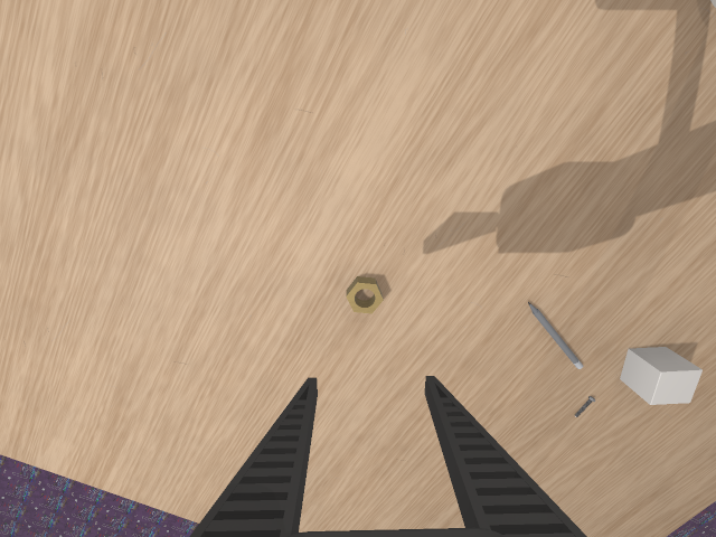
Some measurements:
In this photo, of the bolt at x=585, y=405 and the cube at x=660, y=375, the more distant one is the bolt.
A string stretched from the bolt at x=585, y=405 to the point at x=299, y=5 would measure 502 millimetres.
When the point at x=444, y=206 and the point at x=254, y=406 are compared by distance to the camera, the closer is the point at x=444, y=206.
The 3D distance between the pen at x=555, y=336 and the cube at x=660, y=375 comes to 100 millimetres.
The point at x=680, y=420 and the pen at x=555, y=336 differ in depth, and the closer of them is the pen at x=555, y=336.
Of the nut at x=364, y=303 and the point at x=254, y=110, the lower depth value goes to the point at x=254, y=110.
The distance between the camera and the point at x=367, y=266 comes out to 321 millimetres.
